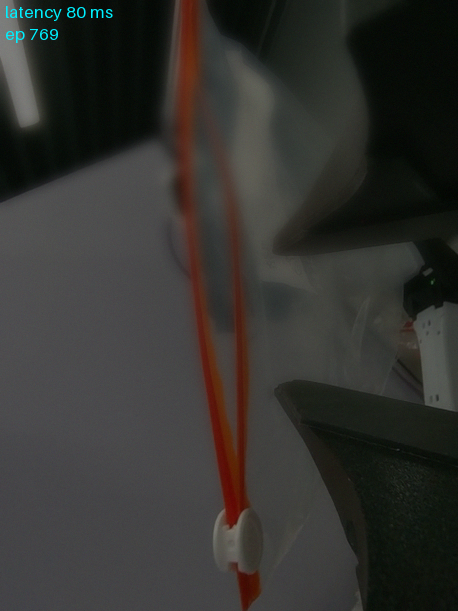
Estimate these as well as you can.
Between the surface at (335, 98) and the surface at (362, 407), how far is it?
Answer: 288.7 cm.
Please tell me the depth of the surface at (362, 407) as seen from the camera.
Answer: 10.9 cm.
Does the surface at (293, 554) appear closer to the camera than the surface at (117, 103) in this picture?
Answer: Yes.
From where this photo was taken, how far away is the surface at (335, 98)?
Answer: 253.6 cm.
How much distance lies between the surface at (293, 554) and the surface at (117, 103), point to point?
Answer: 243.3 cm.
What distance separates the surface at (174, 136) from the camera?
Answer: 90.5 cm.
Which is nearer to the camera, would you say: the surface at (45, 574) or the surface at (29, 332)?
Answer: The surface at (45, 574).
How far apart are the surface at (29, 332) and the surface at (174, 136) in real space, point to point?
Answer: 56.0 cm.
